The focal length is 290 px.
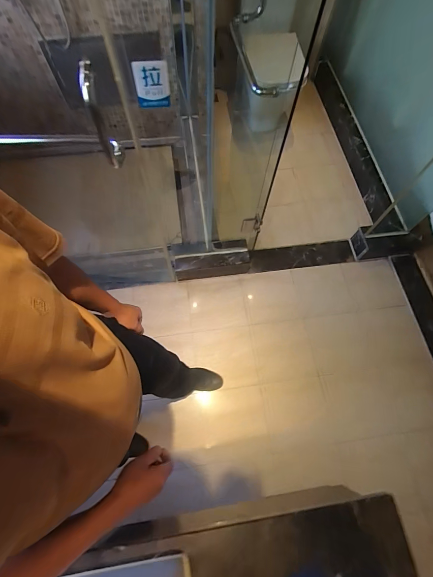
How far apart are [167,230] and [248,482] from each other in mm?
1462

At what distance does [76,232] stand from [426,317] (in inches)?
83.69

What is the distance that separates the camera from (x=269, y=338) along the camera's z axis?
1.45 meters

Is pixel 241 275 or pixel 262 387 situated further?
pixel 241 275

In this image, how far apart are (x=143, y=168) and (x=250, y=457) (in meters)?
1.72

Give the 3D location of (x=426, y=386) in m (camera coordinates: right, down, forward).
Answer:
(1.039, 0.484, 1.415)

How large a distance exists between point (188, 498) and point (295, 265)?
4.062 feet

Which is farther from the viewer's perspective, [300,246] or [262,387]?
[300,246]

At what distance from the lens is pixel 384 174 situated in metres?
1.62

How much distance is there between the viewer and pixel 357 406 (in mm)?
1361

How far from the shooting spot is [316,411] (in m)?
1.31

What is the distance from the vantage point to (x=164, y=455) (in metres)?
0.60

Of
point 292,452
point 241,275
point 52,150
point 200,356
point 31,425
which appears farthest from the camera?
point 52,150

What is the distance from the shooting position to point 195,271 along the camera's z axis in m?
1.58

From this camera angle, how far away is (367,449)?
128.1 centimetres

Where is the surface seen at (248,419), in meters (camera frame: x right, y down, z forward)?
(0.147, 0.595, 1.302)

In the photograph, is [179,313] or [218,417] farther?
[179,313]

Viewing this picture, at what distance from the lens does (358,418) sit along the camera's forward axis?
4.363 ft

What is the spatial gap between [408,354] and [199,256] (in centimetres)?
119.2

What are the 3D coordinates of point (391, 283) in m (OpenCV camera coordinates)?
(0.951, -0.026, 1.554)

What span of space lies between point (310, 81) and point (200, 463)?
230.5cm

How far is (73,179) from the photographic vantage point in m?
1.87

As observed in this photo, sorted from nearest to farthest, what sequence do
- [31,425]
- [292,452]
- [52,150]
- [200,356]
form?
[31,425]
[292,452]
[200,356]
[52,150]
